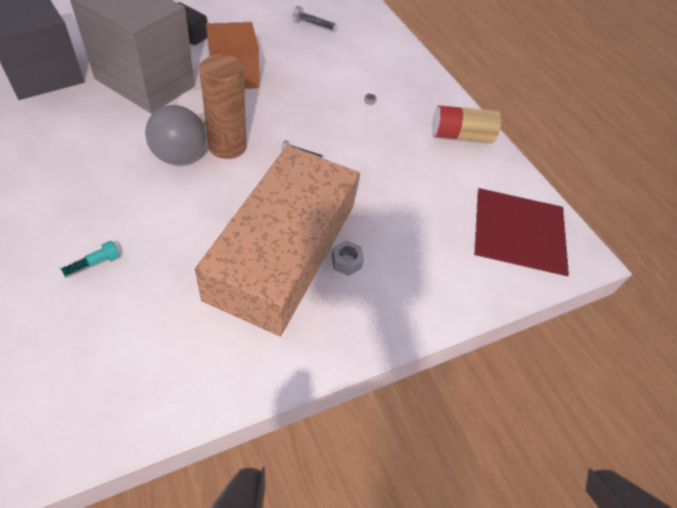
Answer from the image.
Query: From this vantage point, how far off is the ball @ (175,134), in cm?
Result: Around 35.1 centimetres.
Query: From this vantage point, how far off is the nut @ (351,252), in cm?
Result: Around 34.7 centimetres.
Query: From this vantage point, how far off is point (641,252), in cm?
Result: Around 142.5 centimetres.
